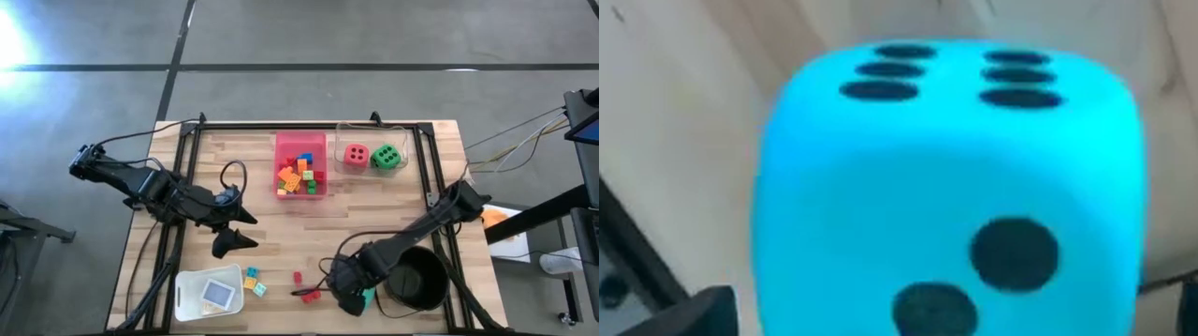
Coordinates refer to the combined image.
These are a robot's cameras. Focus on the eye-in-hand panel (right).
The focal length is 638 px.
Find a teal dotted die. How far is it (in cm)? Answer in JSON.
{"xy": [947, 245], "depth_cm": 12.4}
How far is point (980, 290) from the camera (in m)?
0.127
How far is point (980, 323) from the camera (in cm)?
13.0
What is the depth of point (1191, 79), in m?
0.181
